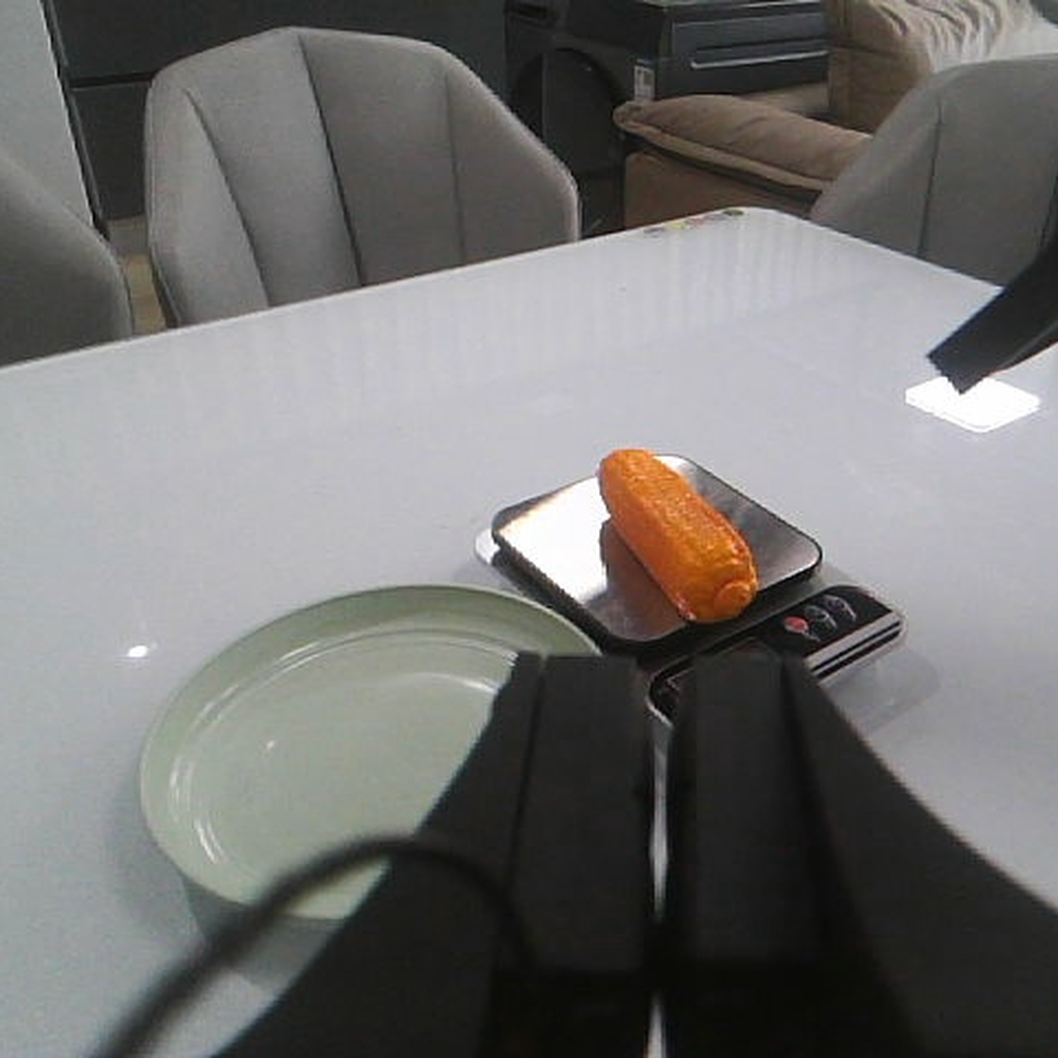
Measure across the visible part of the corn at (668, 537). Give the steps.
Physical span ≈ 4.5 cm
Edges: (639, 561), (710, 505)
Span in pixels = √((710 - 639)² + (561 - 505)²) = 90 px
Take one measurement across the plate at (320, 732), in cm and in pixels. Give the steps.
Physical span ≈ 18.6 cm
Edges: (183, 870), (472, 588)
Span in pixels = √((472 - 183)² + (870 - 588)²) = 404 px
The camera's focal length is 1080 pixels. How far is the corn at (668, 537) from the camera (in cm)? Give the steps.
Distance = focal length · physical span / span in pixels = 1080 · 4.5 / 90 = 54.0 cm
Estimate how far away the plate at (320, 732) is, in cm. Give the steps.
Distance = focal length · physical span / span in pixels = 1080 · 18.6 / 404 = 49.7 cm
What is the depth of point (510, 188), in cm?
129.5
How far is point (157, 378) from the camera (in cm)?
82.4
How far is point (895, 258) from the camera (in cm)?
110.0
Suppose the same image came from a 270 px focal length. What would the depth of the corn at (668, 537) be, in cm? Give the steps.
Distance = focal length · physical span / span in pixels = 270 · 4.5 / 90 = 13.5 cm
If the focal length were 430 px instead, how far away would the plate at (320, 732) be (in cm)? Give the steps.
Distance = focal length · physical span / span in pixels = 430 · 18.6 / 404 = 19.8 cm
